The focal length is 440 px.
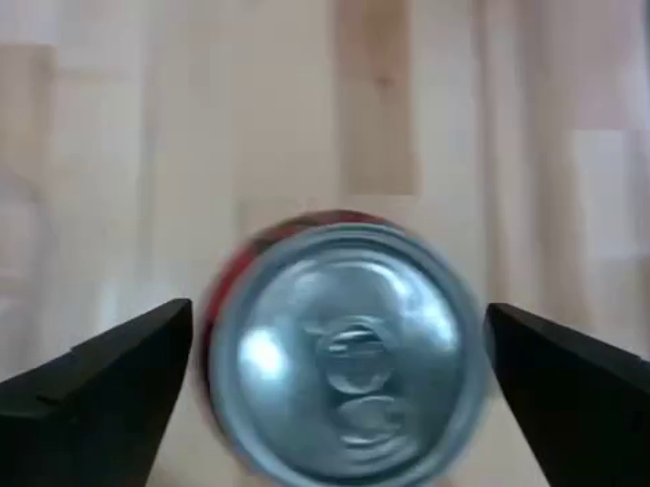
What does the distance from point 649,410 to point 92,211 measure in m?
0.21

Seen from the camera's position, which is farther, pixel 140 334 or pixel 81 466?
pixel 140 334

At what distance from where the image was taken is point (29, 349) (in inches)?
7.28

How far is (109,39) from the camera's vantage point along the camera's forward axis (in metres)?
0.21

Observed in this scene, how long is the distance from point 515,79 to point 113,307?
235 millimetres

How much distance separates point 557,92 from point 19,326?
0.29 m

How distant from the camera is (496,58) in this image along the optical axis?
0.790 ft

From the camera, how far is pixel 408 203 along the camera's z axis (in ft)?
0.73

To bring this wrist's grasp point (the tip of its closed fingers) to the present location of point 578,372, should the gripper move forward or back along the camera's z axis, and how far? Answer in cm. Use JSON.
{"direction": "back", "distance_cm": 3.2}

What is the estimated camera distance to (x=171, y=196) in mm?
204

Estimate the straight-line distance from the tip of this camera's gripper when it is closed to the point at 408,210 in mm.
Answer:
123

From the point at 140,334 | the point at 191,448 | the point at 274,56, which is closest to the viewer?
the point at 140,334

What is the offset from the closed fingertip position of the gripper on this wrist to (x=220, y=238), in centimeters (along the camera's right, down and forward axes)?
(-5.4, -2.2, 9.5)

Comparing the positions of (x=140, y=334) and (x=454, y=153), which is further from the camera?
(x=454, y=153)

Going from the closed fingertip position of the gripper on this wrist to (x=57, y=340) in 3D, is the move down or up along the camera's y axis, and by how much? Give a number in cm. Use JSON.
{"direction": "down", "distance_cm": 2.3}

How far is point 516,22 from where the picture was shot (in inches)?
9.67

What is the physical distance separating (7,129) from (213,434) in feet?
0.56

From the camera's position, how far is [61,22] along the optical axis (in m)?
0.20

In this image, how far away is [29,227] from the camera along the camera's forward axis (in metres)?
0.19

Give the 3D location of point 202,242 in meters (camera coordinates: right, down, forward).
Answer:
(-0.058, 0.000, 0.203)

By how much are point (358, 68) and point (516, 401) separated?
7.17 inches

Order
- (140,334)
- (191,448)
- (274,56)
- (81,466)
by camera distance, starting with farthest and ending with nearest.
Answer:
(274,56) > (191,448) > (140,334) > (81,466)

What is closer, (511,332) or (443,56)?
(511,332)

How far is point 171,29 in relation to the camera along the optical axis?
0.701ft

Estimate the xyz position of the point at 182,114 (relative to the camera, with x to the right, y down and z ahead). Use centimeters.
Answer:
(-6.9, -6.3, 20.9)

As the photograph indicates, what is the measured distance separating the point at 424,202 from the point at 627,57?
0.490ft

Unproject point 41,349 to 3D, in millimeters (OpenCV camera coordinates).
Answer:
(-126, 47, 186)
